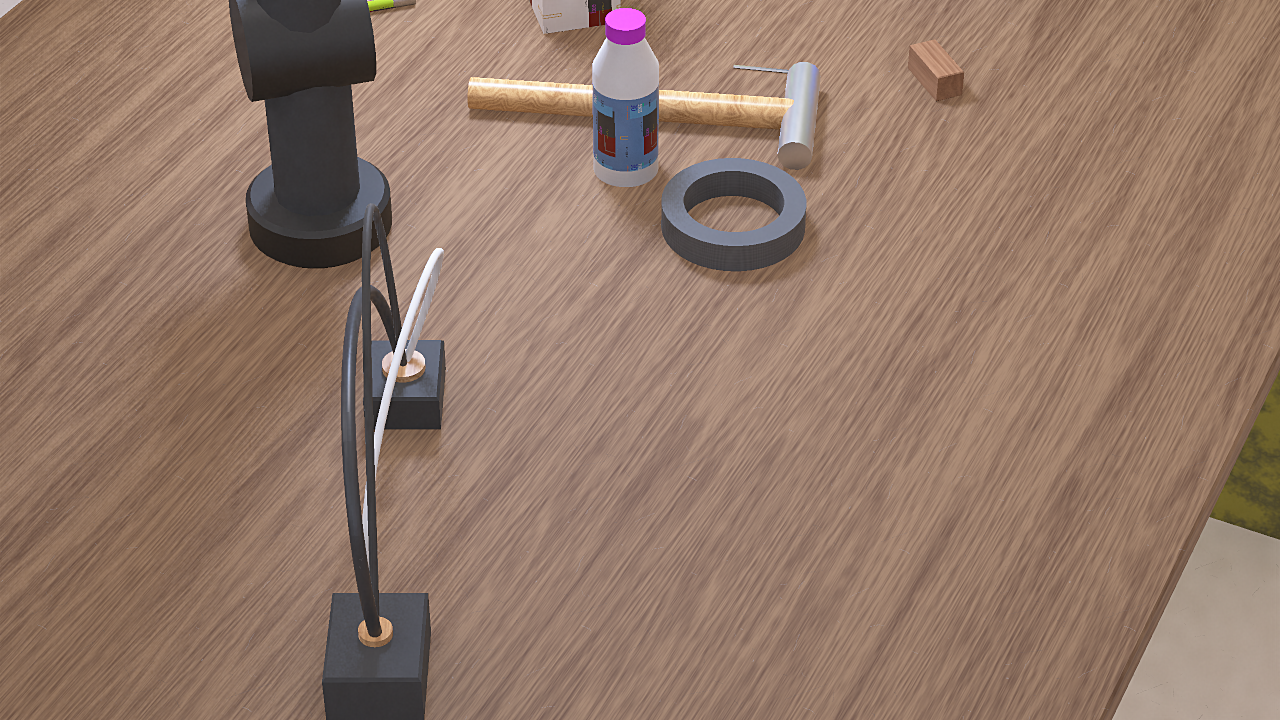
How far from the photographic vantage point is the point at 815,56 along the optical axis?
215.6cm

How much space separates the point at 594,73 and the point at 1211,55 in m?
0.541

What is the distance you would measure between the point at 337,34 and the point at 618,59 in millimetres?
230

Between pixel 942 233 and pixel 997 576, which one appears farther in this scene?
pixel 942 233

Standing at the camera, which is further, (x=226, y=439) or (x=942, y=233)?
(x=942, y=233)

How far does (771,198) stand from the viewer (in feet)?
6.547

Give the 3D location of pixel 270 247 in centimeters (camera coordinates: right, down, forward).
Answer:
(-27.4, -8.3, 194.0)

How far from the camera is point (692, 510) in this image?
1.749 m

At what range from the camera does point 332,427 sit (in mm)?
1811

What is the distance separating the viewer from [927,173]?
80.09 inches

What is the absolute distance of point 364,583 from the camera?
1528 millimetres

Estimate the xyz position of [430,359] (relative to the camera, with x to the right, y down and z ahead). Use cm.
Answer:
(-14.6, 0.0, 181.9)

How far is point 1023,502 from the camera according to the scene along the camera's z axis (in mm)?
1755

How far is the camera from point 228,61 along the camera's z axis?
2.149 m

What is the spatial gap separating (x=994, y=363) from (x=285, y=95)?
540 mm

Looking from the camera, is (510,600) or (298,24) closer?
(510,600)

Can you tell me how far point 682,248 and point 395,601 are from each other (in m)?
0.435

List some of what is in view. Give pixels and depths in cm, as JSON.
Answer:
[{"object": "bottle", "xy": [625, 103], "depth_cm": 196.9}, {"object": "block", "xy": [935, 70], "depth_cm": 209.9}]
